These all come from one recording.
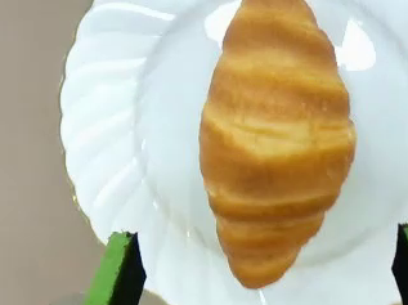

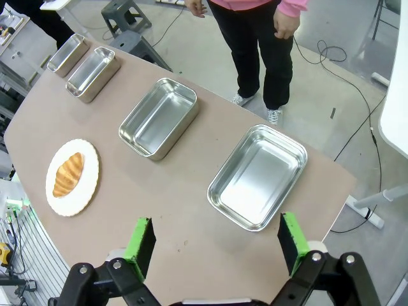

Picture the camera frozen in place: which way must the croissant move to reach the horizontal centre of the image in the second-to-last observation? Left.
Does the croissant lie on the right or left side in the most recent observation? Left.
